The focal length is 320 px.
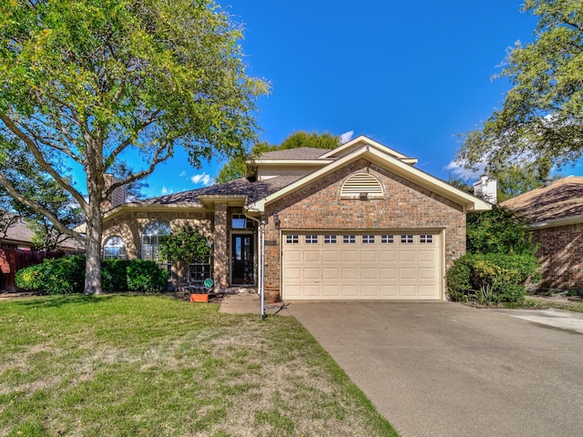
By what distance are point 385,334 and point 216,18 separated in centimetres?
1016

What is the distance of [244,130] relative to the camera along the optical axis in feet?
37.6

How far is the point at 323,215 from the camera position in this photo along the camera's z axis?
10.9 m

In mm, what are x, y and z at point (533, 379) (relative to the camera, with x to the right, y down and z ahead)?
(3318, 2206, 4445)

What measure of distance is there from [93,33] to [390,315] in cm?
1095

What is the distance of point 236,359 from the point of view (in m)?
4.93

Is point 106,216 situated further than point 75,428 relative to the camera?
Yes

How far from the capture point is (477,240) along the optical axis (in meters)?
11.7

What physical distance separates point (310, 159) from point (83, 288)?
1044 cm

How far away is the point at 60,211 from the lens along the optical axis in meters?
19.7

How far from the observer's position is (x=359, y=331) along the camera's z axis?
684cm

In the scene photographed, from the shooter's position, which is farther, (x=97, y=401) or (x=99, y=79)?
(x=99, y=79)

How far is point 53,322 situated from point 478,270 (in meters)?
11.4

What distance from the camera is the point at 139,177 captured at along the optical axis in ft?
37.9

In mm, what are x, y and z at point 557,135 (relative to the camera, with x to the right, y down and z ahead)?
(11032, -3463, 13461)

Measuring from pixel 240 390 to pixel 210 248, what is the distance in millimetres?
9883

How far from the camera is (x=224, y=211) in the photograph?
40.9ft

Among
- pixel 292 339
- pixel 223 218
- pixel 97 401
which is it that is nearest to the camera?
pixel 97 401

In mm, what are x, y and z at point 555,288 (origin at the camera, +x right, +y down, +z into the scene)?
(10422, 2754, 12805)

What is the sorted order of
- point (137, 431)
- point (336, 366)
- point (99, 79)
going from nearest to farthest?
point (137, 431), point (336, 366), point (99, 79)

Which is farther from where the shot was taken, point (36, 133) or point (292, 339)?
point (36, 133)

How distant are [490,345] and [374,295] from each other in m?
5.04

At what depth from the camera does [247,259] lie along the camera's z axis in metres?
13.5
